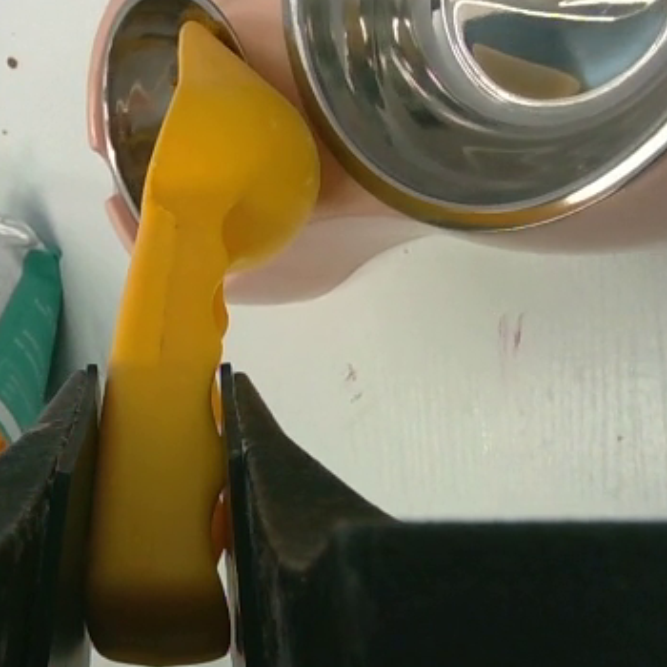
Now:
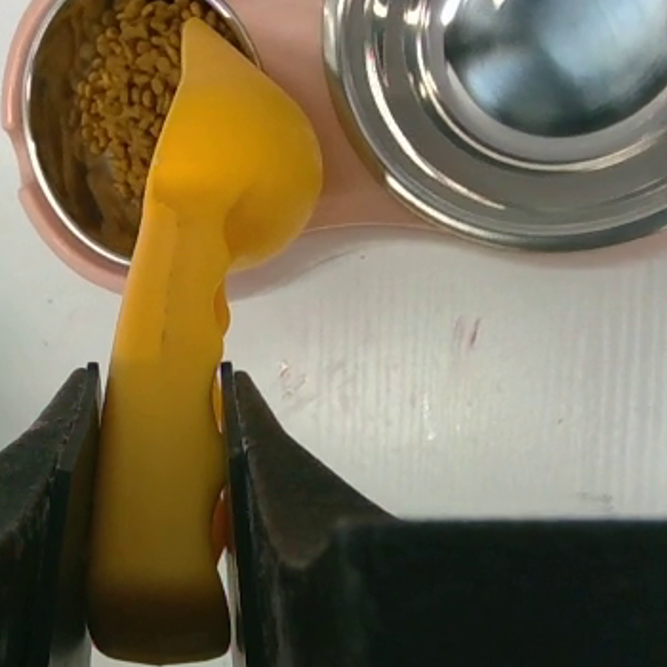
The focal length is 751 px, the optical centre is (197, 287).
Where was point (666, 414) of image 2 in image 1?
out of view
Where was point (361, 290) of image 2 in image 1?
[408, 287]
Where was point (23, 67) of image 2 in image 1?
[100, 92]
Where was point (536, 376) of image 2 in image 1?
[586, 382]
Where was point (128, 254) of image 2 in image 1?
hidden
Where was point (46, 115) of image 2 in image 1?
[125, 133]
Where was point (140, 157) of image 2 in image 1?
hidden
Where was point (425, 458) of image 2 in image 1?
[484, 472]
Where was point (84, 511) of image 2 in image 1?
on the gripper
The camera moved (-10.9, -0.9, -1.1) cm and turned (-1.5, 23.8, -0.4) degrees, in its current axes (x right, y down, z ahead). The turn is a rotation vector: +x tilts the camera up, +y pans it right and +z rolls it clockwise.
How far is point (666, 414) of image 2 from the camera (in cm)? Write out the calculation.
Same point in image 1: out of view, so can't triangulate
Depth ≈ 25.9 cm
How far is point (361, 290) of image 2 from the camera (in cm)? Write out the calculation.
Same point in image 1: (408, 287)
Lens distortion: small
With the camera's turn undone = (408, 287) rotated by (1.5, -23.8, 0.4) degrees = (90, 268)
Parallax in x = 90 - 361 = -271 px
Pixels from centre = 90 - 197 = -107 px
Depth = (focal length × move right - pixels from centre × move ahead) / parallax = (751 × (-10.9) - (-107) × (-1.1)) / (-271) = (-8185.9 - 117.7) / (-271) = -8303.6 / (-271) = 30.6 cm
